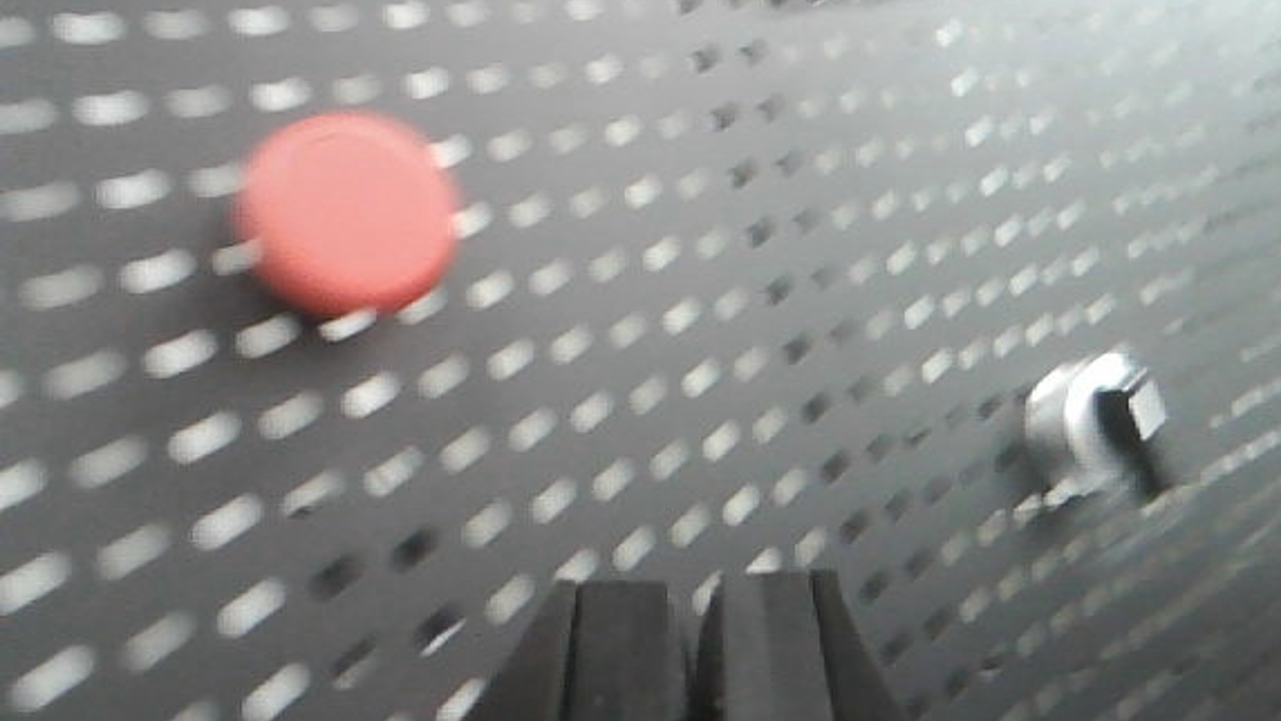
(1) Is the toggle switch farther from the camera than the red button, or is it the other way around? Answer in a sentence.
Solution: I think the toggle switch.
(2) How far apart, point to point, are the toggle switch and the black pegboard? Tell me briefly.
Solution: roughly 121 millimeters
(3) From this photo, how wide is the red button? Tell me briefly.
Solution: Somewhere near 40 millimeters.
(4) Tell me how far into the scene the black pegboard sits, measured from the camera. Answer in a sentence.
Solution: The camera is 278 millimeters from the black pegboard.
